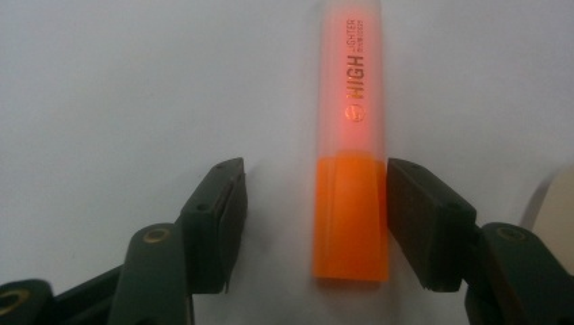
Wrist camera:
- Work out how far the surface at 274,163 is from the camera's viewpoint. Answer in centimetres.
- 11.5 cm
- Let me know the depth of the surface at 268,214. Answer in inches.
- 4.3 in
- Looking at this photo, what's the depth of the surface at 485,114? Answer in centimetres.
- 12.4 cm
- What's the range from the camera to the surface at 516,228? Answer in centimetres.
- 6.6 cm
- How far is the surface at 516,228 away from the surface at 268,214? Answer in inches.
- 2.9 in
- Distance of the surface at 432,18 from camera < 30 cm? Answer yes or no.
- yes
